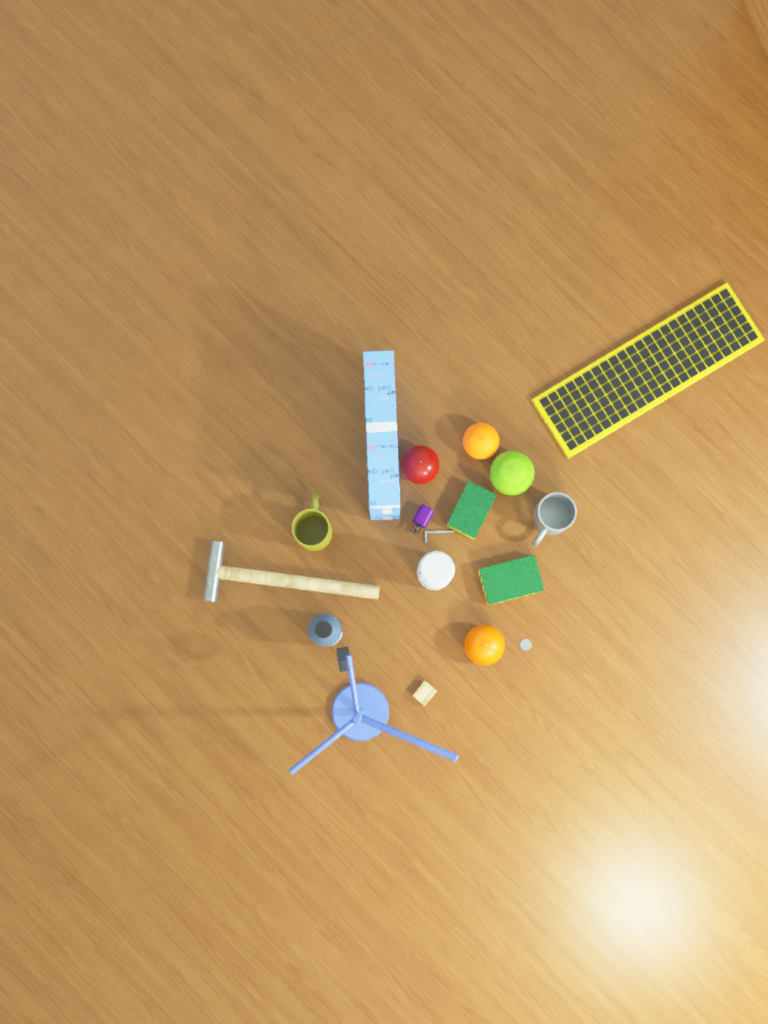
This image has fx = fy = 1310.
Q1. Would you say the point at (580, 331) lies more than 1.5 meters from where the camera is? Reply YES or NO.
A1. YES

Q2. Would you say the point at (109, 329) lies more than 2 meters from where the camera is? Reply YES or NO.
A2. YES

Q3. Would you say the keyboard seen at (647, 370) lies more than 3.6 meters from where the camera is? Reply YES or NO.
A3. NO

